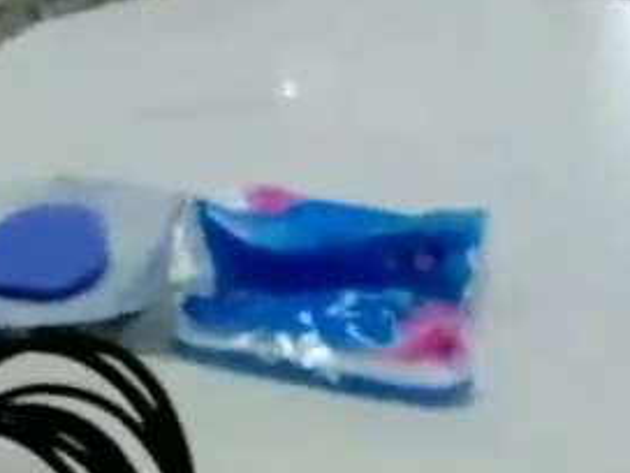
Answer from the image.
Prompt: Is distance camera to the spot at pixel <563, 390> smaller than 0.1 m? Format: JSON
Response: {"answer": false}

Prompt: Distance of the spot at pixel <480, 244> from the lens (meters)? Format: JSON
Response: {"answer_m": 0.194}

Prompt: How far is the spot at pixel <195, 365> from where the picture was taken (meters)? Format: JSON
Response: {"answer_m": 0.201}

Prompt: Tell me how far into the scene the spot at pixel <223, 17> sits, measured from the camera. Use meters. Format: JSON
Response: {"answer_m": 0.655}

